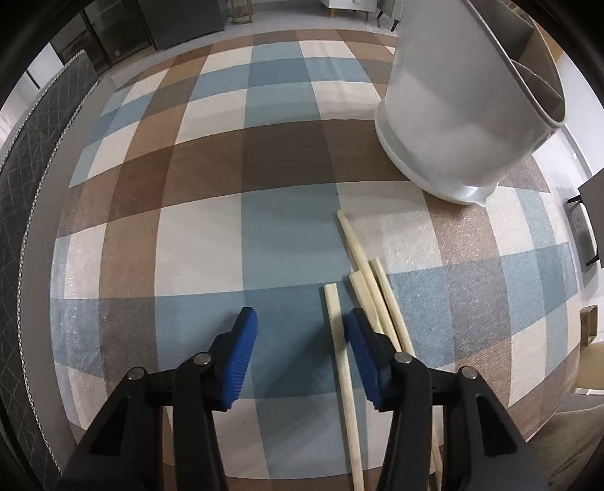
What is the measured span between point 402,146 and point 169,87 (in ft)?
0.891

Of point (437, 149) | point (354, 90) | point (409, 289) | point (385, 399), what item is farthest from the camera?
point (354, 90)

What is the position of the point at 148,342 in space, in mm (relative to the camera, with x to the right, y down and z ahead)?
(-100, 55, 121)

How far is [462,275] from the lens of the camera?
0.428 ft

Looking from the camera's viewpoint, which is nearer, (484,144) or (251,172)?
(484,144)

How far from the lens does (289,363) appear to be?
4.71 inches

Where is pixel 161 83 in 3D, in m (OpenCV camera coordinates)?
(-0.183, -0.228, 0.198)

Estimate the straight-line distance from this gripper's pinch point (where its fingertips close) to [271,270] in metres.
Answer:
0.032

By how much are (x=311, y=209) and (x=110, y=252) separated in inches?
6.26

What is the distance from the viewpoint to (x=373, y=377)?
74 millimetres

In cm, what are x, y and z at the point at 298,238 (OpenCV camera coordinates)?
(-0.2, -1.1, 13.8)

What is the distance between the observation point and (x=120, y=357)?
4.63 inches

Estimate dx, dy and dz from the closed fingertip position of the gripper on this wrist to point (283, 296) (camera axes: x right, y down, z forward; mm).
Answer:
(-10, -13, -1)

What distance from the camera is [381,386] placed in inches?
2.65

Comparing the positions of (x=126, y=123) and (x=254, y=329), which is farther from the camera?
(x=126, y=123)

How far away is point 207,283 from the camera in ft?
0.432

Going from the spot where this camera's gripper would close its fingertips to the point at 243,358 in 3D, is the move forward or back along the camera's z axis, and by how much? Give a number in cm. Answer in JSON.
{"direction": "back", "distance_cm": 3.9}

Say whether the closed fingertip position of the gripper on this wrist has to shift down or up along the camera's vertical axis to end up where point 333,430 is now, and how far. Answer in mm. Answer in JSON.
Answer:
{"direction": "down", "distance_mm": 66}

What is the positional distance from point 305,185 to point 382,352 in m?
0.110

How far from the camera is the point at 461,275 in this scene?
0.428ft

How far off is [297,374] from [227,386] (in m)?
0.058

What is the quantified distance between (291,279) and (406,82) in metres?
0.131

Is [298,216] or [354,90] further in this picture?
[354,90]

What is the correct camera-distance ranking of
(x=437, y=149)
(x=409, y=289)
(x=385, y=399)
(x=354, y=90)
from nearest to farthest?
1. (x=385, y=399)
2. (x=437, y=149)
3. (x=409, y=289)
4. (x=354, y=90)

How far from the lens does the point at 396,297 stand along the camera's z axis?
0.420ft

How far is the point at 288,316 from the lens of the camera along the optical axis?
12.6 cm

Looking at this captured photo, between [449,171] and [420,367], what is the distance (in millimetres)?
110
